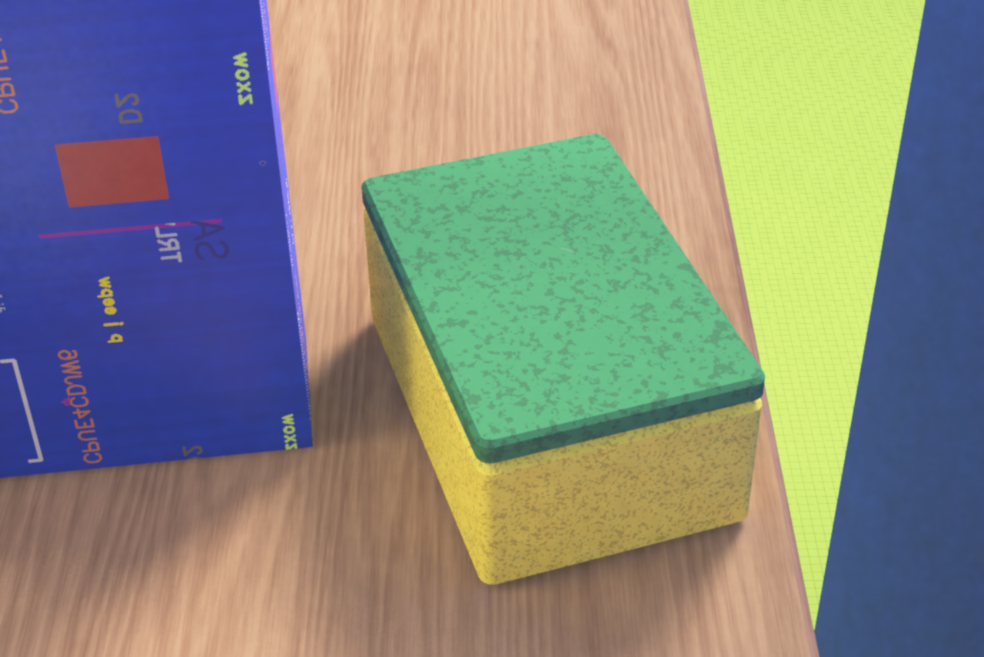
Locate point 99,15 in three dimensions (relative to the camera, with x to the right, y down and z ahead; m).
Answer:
(-0.067, -0.053, 0.281)

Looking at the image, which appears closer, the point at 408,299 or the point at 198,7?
the point at 198,7

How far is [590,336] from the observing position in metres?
0.319

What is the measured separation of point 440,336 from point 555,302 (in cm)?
2.5

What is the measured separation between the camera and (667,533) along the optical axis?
32.8 centimetres

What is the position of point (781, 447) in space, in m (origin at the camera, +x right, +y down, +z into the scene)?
(0.294, 0.121, 1.675)

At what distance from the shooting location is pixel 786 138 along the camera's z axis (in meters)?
2.096

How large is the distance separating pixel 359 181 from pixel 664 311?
12.9cm

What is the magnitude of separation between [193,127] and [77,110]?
2.0cm

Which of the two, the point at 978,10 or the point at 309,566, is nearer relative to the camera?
the point at 309,566

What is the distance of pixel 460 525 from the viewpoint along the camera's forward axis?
331mm

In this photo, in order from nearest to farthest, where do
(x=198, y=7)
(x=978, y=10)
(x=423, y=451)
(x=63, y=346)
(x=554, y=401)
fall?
(x=198, y=7) → (x=554, y=401) → (x=63, y=346) → (x=423, y=451) → (x=978, y=10)

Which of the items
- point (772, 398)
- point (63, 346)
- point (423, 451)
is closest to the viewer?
point (63, 346)

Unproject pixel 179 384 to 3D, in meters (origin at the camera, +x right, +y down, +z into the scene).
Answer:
(-0.064, 0.011, 0.337)

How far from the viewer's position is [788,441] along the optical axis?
1.681m

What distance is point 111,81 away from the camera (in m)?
0.289

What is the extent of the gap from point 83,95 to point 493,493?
103mm

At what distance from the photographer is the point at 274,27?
488 millimetres

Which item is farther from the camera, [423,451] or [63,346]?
[423,451]

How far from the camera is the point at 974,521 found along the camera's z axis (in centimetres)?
85.7

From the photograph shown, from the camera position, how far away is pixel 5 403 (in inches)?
13.16

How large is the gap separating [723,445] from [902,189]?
0.715 metres

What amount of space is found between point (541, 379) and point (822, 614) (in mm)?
1010
